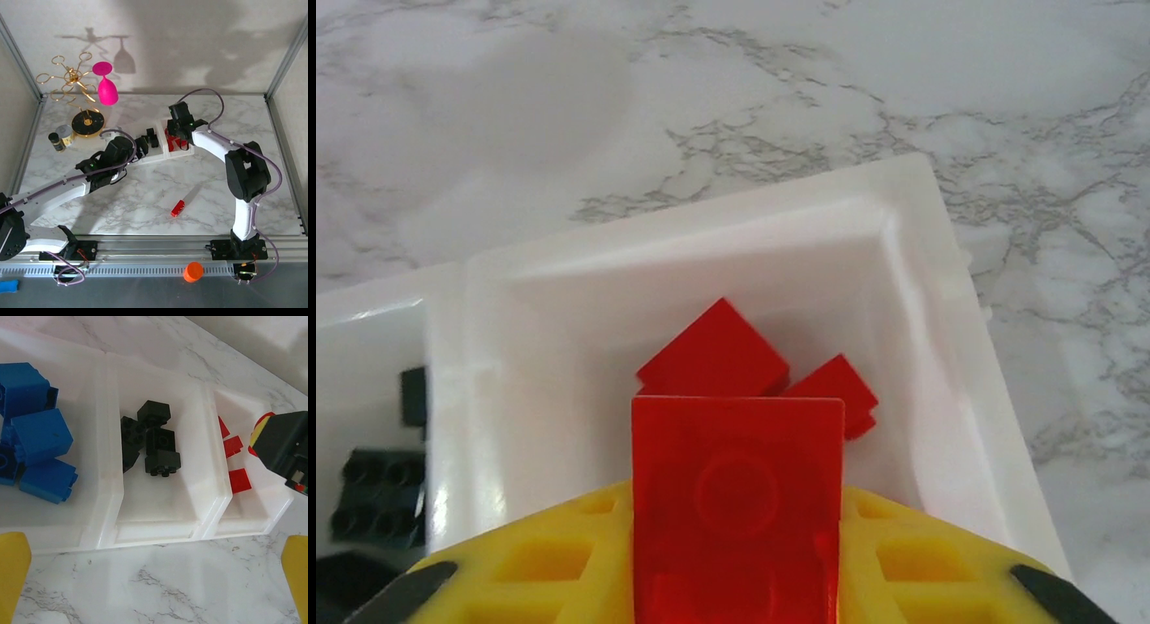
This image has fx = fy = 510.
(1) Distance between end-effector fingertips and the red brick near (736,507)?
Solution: 0.9 in
